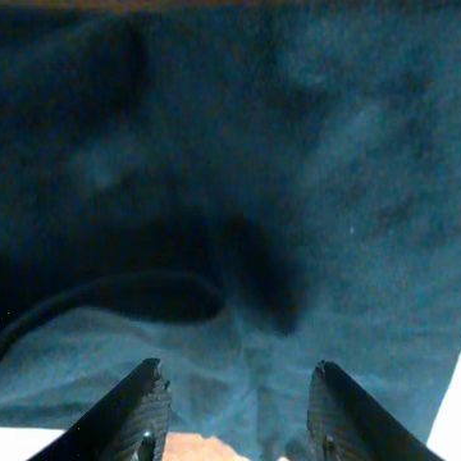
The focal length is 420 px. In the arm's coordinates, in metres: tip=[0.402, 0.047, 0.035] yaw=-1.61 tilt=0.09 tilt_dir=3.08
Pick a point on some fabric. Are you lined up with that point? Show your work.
Fabric: pixel (65, 106)
Spot straight below the gripper: (240, 290)
Gap right in the image: about -0.038 m
Gap up in the image: about 0.056 m
Image right, in the arm's axes = (cos(yaw), sin(yaw)) = (cos(-1.61), sin(-1.61)) = (-0.039, -0.999)
Image up, in the arm's axes = (-sin(yaw), cos(yaw)) = (0.999, -0.039)
Move = gap right * image right + gap up * image up = -0.038 * (-0.039, -0.999) + 0.056 * (0.999, -0.039) = (0.057, 0.036) m
New position = tip + move = (0.402, 0.047) + (0.057, 0.036) = (0.459, 0.083) m
Length of the move = sqrt(0.057^2 + 0.036^2) = 0.067 m
Lined up (within 0.02 m)? 0.067 >= 0.02, so no
